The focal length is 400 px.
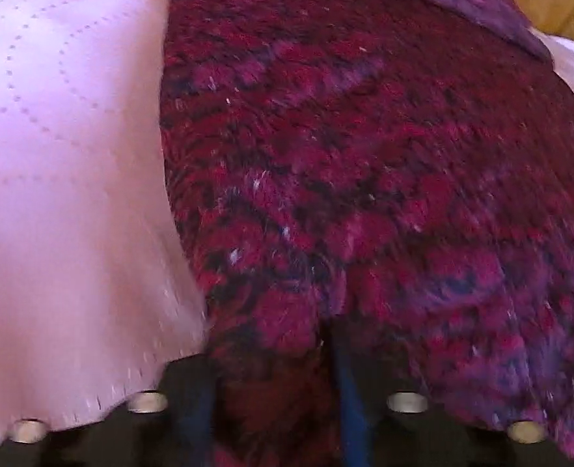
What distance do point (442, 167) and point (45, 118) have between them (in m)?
0.18

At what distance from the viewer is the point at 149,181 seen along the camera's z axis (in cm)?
14.5

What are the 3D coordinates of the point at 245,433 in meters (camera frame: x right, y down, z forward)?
(-0.011, 0.052, 0.095)

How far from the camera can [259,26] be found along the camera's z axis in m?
0.20

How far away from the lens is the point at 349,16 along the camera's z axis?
0.767ft

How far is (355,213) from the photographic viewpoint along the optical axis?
139 millimetres

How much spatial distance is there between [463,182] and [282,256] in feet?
0.32

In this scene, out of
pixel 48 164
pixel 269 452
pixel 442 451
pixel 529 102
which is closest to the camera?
pixel 442 451

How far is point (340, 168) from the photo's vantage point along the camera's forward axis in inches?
5.92

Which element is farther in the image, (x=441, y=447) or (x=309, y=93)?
(x=309, y=93)

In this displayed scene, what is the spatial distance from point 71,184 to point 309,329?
0.329ft

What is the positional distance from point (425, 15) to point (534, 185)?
18.4 centimetres

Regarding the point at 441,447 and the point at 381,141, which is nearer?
the point at 441,447

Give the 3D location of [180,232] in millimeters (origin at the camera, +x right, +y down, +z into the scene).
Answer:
(-34, 0, 127)

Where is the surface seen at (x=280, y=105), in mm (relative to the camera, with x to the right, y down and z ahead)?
(-3, -53, 162)

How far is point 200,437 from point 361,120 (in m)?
0.14

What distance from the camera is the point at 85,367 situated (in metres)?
0.10

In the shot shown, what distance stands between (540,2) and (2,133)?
980 mm

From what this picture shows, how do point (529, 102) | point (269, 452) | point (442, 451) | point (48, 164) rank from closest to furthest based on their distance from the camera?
point (442, 451)
point (269, 452)
point (48, 164)
point (529, 102)

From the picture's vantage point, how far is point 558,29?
72.7cm

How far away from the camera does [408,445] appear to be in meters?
0.07

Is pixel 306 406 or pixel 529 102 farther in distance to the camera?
pixel 529 102

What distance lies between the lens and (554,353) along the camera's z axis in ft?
0.42
